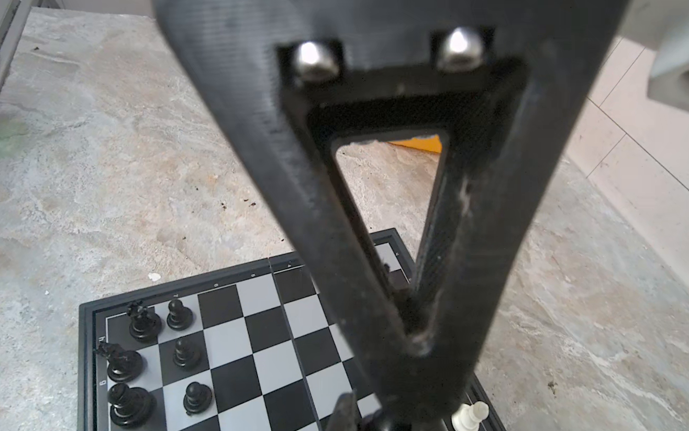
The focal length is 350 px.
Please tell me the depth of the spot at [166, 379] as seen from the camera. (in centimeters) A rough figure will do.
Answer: 24 cm
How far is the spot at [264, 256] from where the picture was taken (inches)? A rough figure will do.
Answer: 13 in
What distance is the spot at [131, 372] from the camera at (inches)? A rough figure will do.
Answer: 9 in
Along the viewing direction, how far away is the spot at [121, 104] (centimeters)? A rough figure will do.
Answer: 42 cm
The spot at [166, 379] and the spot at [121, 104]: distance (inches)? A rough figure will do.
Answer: 12 in
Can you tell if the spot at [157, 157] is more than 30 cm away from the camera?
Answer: Yes
